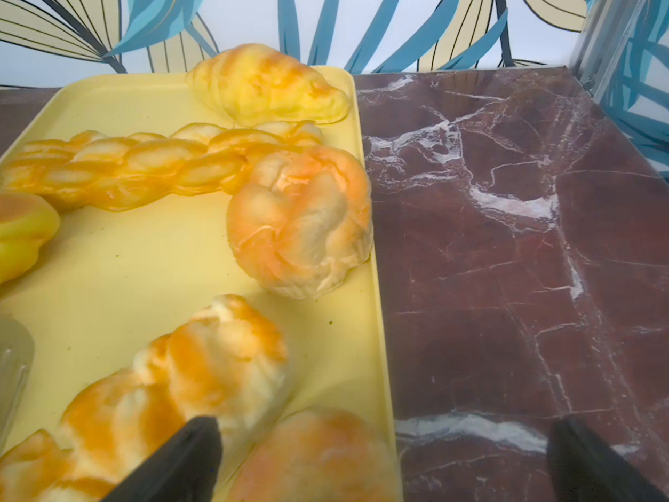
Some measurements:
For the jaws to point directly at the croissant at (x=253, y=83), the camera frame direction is up.
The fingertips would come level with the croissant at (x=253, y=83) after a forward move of twenty-five centimetres.
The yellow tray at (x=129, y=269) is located twenty centimetres from the end effector's fingertips.
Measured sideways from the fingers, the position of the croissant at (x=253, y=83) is eleven centimetres to the left.
